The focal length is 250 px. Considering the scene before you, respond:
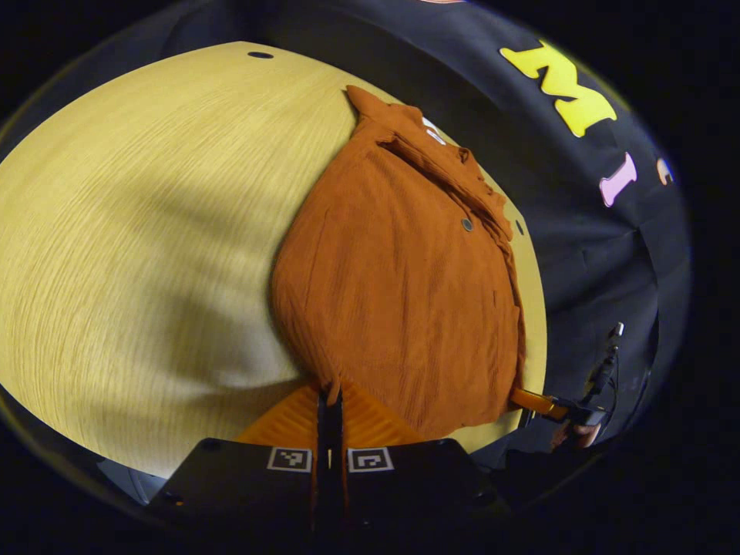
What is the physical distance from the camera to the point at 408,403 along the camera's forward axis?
0.18m

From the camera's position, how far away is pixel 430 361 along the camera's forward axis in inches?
8.30

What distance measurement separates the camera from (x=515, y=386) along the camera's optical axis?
1.122ft

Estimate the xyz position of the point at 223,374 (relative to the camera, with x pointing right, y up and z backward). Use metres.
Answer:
(-0.078, -0.060, -0.106)

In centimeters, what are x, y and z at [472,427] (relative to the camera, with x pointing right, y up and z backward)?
(14.2, -21.5, -24.3)

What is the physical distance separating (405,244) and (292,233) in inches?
4.47

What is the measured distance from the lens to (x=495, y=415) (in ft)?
0.93

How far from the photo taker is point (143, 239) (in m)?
0.09

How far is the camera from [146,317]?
0.09m

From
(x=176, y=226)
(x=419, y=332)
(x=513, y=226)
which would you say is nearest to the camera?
(x=176, y=226)

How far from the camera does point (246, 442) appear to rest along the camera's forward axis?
0.07 meters

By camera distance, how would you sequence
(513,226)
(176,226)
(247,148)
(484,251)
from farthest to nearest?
(513,226) > (484,251) > (247,148) > (176,226)

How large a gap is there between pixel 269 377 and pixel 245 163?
172 mm

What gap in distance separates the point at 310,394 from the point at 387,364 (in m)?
0.08

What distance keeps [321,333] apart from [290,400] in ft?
0.17

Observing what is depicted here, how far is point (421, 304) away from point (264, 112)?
26.4 cm

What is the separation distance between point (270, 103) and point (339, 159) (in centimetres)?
11.8

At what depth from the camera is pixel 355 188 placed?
8.38 inches

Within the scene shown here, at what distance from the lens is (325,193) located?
0.18 metres

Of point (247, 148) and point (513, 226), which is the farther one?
point (513, 226)

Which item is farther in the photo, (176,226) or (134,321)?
(176,226)

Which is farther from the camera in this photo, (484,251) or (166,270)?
(484,251)

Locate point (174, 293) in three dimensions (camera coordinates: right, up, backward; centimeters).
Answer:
(-10.2, -0.9, -10.0)
